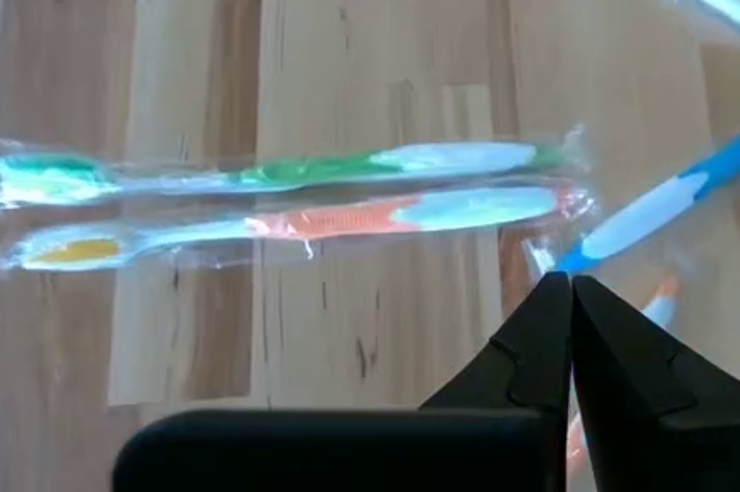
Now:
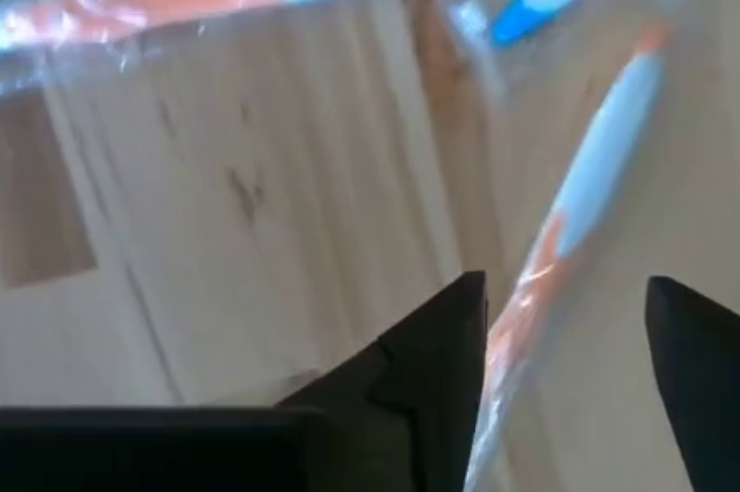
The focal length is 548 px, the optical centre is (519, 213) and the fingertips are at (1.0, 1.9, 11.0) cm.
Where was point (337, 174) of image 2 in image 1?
[430, 352]
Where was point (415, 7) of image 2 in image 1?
[504, 246]
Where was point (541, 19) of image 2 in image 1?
[592, 263]
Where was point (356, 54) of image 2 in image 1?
[460, 272]
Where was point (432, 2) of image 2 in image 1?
[518, 244]
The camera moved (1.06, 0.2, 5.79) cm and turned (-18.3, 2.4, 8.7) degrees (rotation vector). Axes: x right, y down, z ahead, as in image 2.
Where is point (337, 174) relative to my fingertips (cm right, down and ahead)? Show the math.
In image 1: (430, 352)
Lens distortion: small
With the camera's turn undone = (430, 352) rotated by (18.3, -2.4, -8.7) degrees = (418, 188)
Parallax in x = 418 − 337 = 81 px
Pixels from centre = 418 − 519 = -101 px
Depth = (focal length × move right − pixels from centre × move ahead) ÷ parallax = (548 × 1.06 − (-101) × 5.79) ÷ 81 = (580.88 − (-584.79)) ÷ 81 = 1165.67 ÷ 81 = 14.4 cm
Right of the camera = (x − centre x) × depth ÷ focal length = (337 − 519) × 14.4 ÷ 548 = -4.8 cm
Down from the camera = (y − centre y) × depth ÷ focal length = (174 − 213) × 14.4 ÷ 548 = -1.0 cm
From the fingertips = (right, down, depth) − fingertips = (-4.8, -1.0, 14.4) − (1.0, 1.9, 11.0) = (-5.8, -2.9, 3.4) cm
Between the fingers? no
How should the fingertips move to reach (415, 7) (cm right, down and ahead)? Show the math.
In image 1: (504, 246)
Lens distortion: small
With the camera's turn undone = (504, 246) rotated by (18.3, -2.4, -8.7) degrees = (472, 72)
Parallax in y = 72 − 7 = 65 px
Pixels from centre = 72 − 213 = -141 px
Depth = (focal length × move down − pixels from centre × move ahead) ÷ parallax = (548 × 0.2 − (-141) × 5.79) ÷ 65 = (109.6 − (-816.39)) ÷ 65 = 925.99 ÷ 65 = 14.2 cm
Right of the camera = (x − centre x) × depth ÷ focal length = (415 − 519) × 14.2 ÷ 548 = -2.7 cm
Down from the camera = (y − centre y) × depth ÷ focal length = (7 − 213) × 14.2 ÷ 548 = -5.3 cm
From the fingertips = (right, down, depth) − fingertips = (-2.7, -5.3, 14.2) − (1.0, 1.9, 11.0) = (-3.7, -7.2, 3.2) cm
Between the fingers? no
